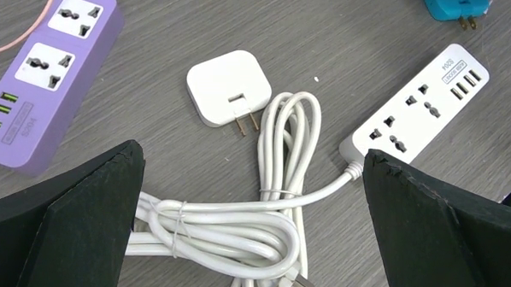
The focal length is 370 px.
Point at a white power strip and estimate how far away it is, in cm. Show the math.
Position in the image: (400, 130)
Endpoints: (397, 93), (435, 136)
Size in the image = √((435 - 397)² + (136 - 93)²) = 57 px
Physical size ≈ 4.8 cm
Depth = focal length · physical size / size in the image = 370 · 4.8 / 57 = 31.2 cm
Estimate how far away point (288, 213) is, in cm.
27.8
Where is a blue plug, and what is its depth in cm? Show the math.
Position in the image: (461, 4)
Endpoints: (431, 14), (489, 2)
Size in the image = √((489 - 431)² + (14 - 2)²) = 59 px
Physical size ≈ 6.4 cm
Depth = focal length · physical size / size in the image = 370 · 6.4 / 59 = 40.1 cm
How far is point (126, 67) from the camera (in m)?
0.325
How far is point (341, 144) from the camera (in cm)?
32.2
